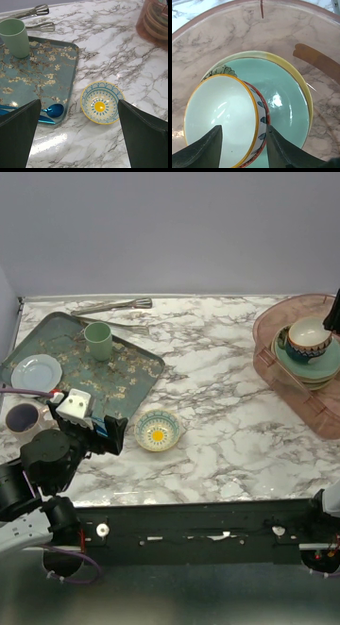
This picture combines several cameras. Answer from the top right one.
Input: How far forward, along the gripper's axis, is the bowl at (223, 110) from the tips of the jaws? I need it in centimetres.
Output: Around 5.5 cm to go.
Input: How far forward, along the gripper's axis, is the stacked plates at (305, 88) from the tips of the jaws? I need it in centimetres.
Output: Around 12.8 cm to go.
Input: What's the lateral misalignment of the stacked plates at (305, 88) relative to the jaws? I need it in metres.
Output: 0.099 m right, more or less.
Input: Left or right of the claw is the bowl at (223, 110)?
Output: Looks like left.
